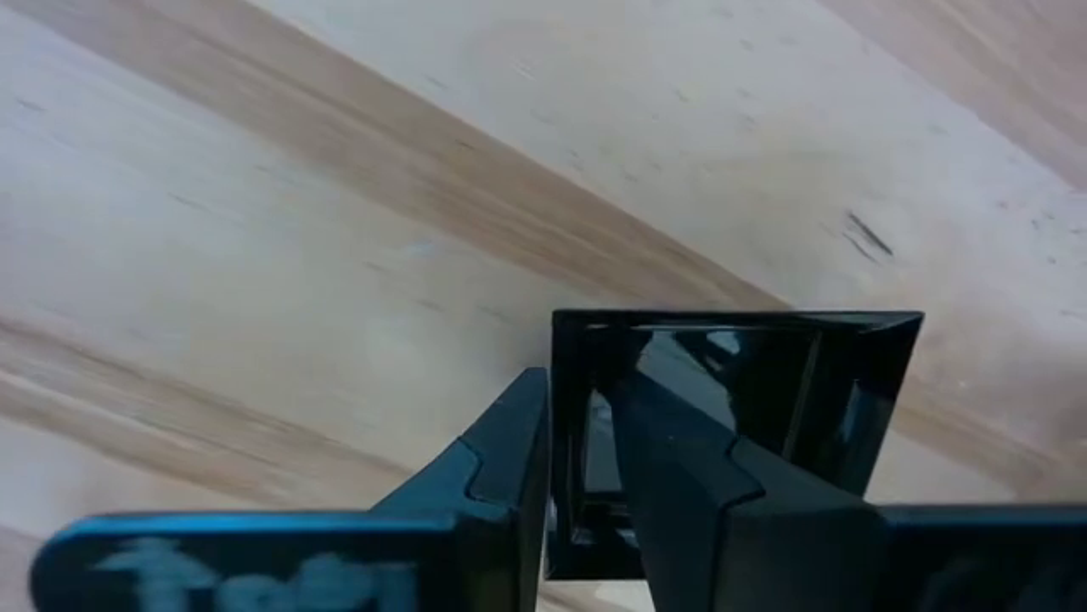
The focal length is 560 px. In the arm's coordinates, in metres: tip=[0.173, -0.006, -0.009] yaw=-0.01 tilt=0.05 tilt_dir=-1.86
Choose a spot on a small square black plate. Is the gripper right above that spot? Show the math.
Small square black plate: at (766, 400)
Going straight down, the gripper lands at: (593, 392)
Gap right in the picture ≈ 0.035 m
Gap up in the picture ≈ -0.002 m
Picture right, in the arm's axes = (cos(yaw), sin(yaw)) = (cos(-0.01), sin(-0.01)) = (1.000, -0.010)
Picture up, in the arm's axes = (-sin(yaw), cos(yaw)) = (0.010, 1.000)
Move = gap right · picture right + gap up · picture up = 0.035 · (1.000, -0.010) + (-0.002) · (0.010, 1.000) = (0.035, -0.002) m
Target = tip + move = (0.173, -0.006) + (0.035, -0.002) = (0.208, -0.008) m
Length of the move = √(0.035² + (-0.002)²) = 0.035 m
Lined up (within 0.02 m)? 0.035 ≥ 0.02, so no
